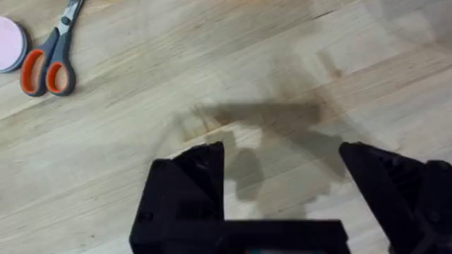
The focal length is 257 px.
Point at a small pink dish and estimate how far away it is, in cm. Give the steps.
Location: (10, 43)
Edges: (13, 22), (13, 70)
Apparent size = 70 - 22 = 48 px
Actual size ≈ 6.8 cm
Distance from the camera = focal length × actual size / apparent size = 257 × 6.8 / 48 = 36.4 cm
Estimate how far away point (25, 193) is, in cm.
38.2
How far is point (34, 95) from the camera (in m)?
0.376
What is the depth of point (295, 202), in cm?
35.5
